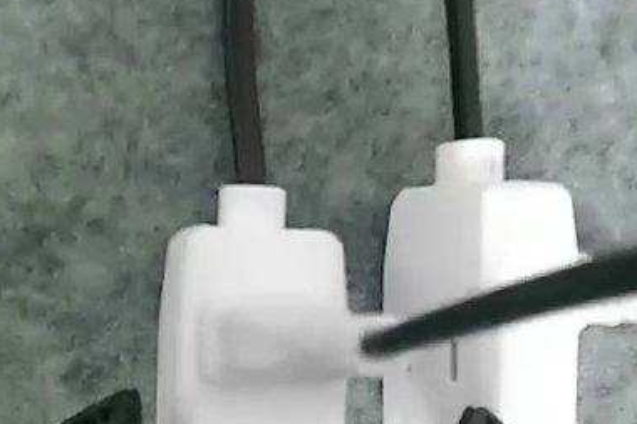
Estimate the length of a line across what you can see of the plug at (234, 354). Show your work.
Real size ≈ 3.3 cm
Edge pixels: (158, 352), (345, 358)
Size in the image = sqrt((345 - 158)^2 + (358 - 352)^2) = 187 px
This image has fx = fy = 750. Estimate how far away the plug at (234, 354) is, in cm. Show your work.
Depth = focal length * real size / size in the image = 750 * 3.3 / 187 = 13.2 cm
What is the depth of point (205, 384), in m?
0.126
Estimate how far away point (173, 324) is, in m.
0.129
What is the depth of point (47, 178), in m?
0.135
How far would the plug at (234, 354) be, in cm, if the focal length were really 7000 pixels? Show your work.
Depth = focal length * real size / size in the image = 7000 * 3.3 / 187 = 123.5 cm
